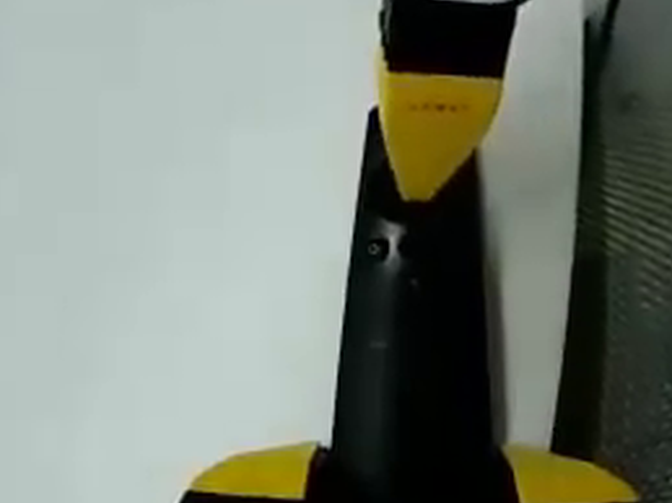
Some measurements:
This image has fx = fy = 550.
* **depth at the white table @ (x=27, y=234):** 20 cm.
* **the spot at (x=426, y=172) observed depth:** 13 cm.
* **est. distance the white table @ (x=27, y=234) to the slim black remote control @ (x=403, y=338):** 16 cm.
* **the spot at (x=328, y=99) range from camera:** 22 cm.
